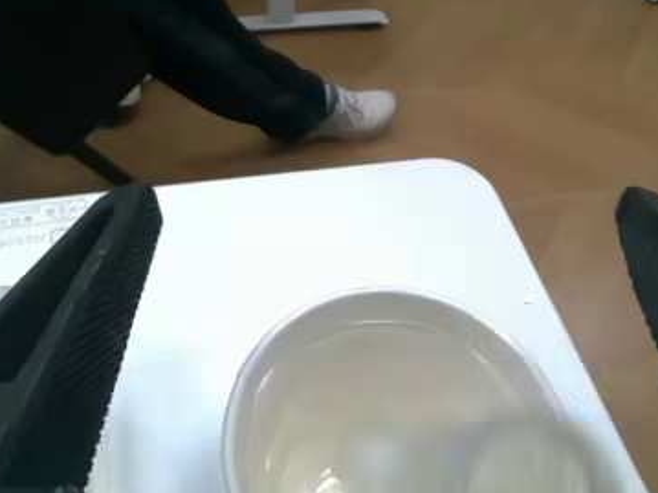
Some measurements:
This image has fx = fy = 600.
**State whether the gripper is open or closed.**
The gripper is open, with its dark fingers wide apart.

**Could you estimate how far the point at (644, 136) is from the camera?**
Around 144 cm.

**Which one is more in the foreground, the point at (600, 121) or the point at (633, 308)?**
The point at (633, 308) is nearer the lens.

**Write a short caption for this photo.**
Gripper above a pale round container

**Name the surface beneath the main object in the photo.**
A white tabletop with rounded corners

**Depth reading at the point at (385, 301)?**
I'd say 15 cm.

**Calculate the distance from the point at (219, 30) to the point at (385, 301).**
They're about 89 cm apart.

